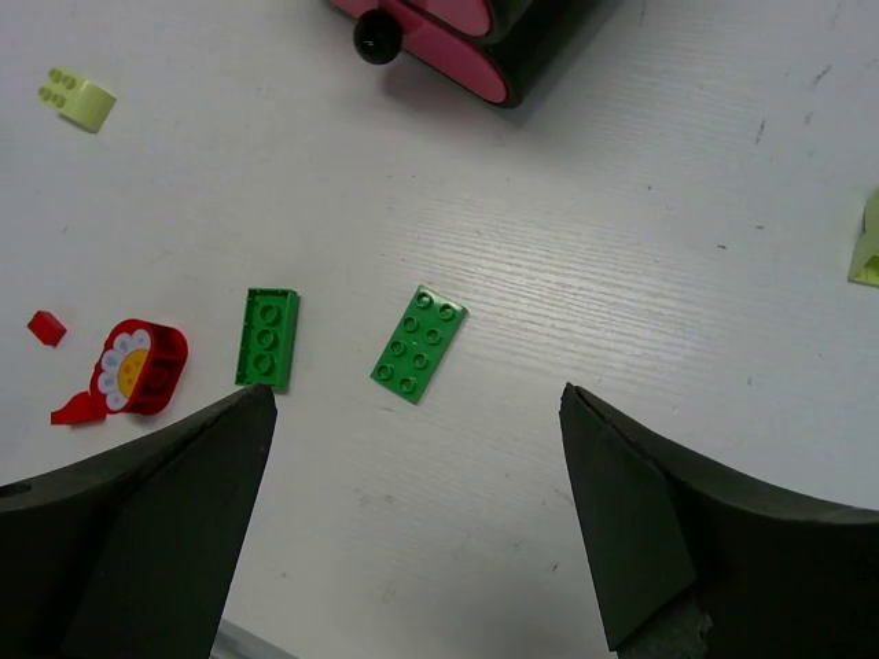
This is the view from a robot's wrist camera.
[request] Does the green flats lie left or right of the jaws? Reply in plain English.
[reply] Left.
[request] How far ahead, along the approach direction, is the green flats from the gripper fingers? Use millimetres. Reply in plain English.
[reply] I'd say 135 mm.
